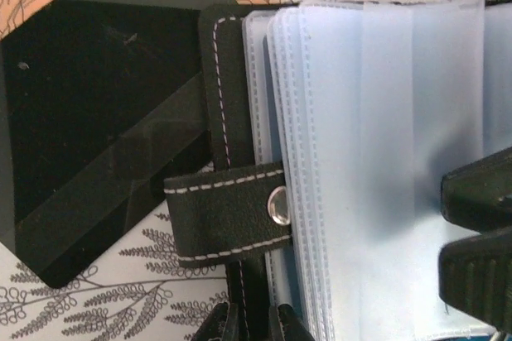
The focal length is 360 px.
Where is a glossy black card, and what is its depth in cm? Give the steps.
Position in the image: (50, 136)
Edge pixels: (9, 35), (156, 204)
Size in pixels = sqrt((156 - 9)^2 + (204 - 35)^2) = 224 px
True size: about 5.3 cm
Depth = focal length * true size / size in pixels = 360 * 5.3 / 224 = 8.5 cm
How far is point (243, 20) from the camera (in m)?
0.092
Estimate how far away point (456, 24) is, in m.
0.099
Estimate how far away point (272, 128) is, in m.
0.092
